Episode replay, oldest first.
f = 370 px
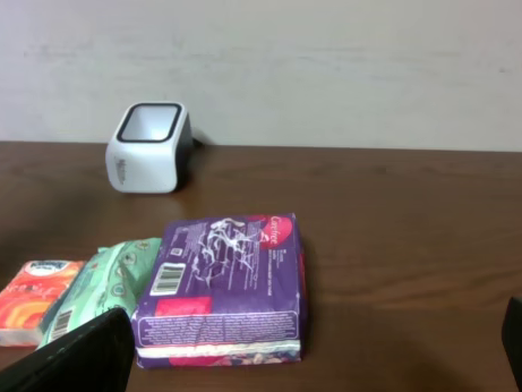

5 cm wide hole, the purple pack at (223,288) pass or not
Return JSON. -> {"estimate": false}
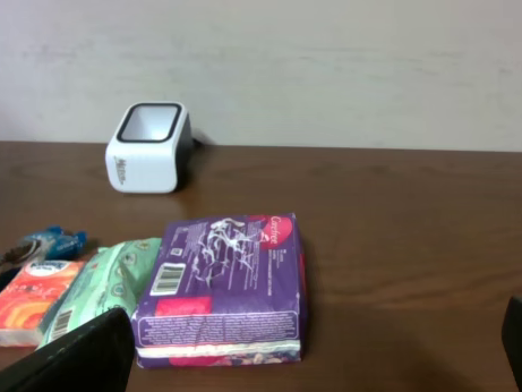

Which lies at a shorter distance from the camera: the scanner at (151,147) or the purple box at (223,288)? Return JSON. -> {"estimate": "purple box"}
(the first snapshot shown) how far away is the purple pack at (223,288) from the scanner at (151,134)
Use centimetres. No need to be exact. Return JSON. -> {"estimate_cm": 30}
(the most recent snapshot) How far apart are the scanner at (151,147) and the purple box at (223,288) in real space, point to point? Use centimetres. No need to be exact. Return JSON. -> {"estimate_cm": 27}
